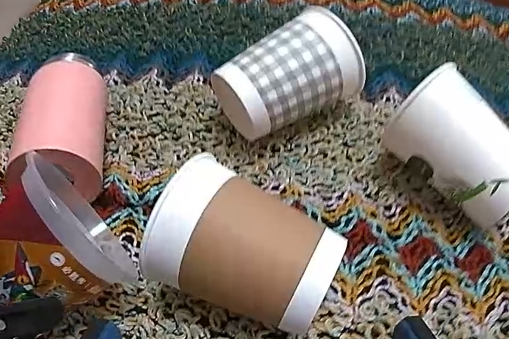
(1) Reading the scene right to left like a line of text, which comes first, the pink cup at pixel <63, 106> or the brown-sleeved cup at pixel <222, 241>?
[1] the pink cup [2] the brown-sleeved cup
Solution: [2]
(2) If a scanner read the photo column by column starting from the right, which would it reach first: the pink cup at pixel <63, 106> or the brown-sleeved cup at pixel <222, 241>?
[1] the pink cup [2] the brown-sleeved cup
Solution: [2]
